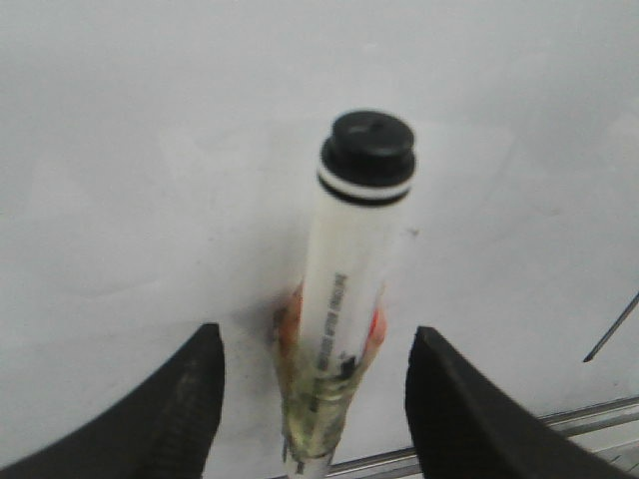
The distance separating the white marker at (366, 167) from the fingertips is 6 centimetres.
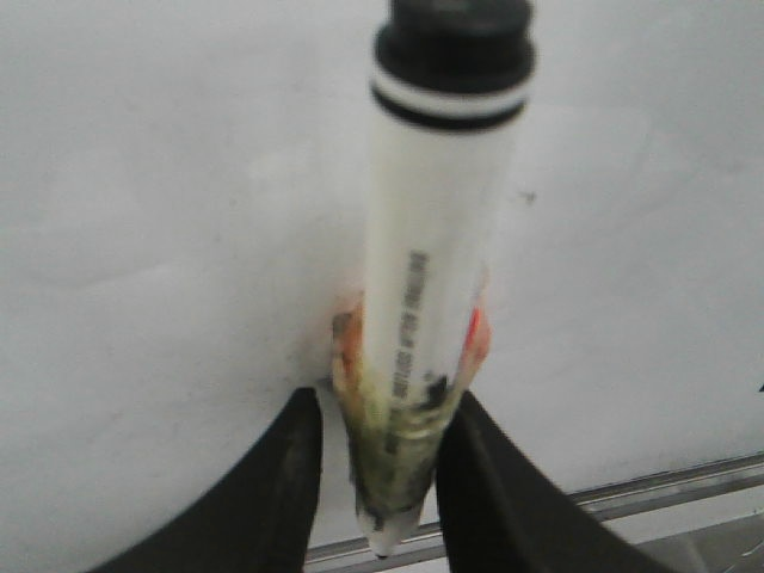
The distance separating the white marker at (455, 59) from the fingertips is 8 centimetres.
